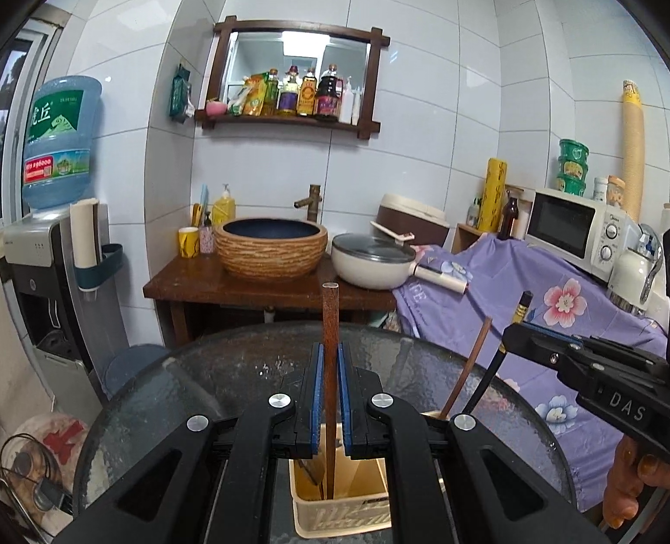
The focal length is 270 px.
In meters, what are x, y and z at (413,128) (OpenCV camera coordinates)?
(0.365, -0.669, 1.066)

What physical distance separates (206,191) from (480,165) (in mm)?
1340

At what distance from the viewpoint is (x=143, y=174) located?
607mm

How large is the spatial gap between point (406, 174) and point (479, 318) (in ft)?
2.395

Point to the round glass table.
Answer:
[245,370]

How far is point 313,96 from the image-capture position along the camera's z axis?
34.84 inches

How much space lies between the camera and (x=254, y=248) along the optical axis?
71.9cm

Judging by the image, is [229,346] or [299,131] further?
[299,131]

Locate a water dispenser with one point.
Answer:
[41,258]

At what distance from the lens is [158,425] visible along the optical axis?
281mm

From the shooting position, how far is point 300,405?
79 mm

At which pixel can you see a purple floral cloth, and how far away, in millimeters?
(484,278), 874 millimeters

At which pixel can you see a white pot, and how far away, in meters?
(371, 266), 0.777 meters

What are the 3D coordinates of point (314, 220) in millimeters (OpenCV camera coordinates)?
(-84, -211, 1083)

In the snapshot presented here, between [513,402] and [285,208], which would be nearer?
[513,402]

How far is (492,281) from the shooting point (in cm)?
86.7

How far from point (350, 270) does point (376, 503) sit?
0.696 metres

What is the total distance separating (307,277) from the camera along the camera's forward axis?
2.888ft

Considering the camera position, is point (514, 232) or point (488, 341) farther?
point (514, 232)

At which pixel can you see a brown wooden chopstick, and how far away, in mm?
[330, 318], 113 mm

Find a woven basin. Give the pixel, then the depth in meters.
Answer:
(269, 247), 0.722 meters

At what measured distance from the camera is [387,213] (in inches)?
39.74

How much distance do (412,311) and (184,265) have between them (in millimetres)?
804
